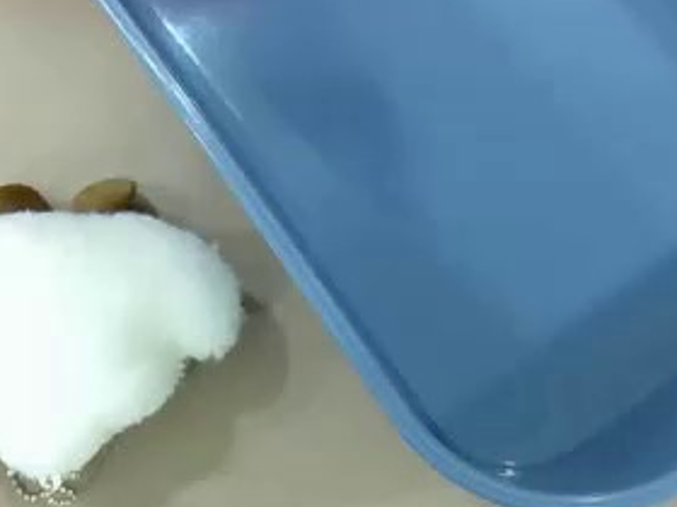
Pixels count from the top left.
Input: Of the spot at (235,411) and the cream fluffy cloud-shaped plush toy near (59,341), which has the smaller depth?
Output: The cream fluffy cloud-shaped plush toy near (59,341)
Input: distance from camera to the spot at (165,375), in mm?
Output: 226 mm
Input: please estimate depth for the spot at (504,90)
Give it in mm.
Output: 258 mm
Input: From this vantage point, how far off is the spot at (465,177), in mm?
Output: 252 mm
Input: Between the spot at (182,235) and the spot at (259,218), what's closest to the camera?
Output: The spot at (259,218)
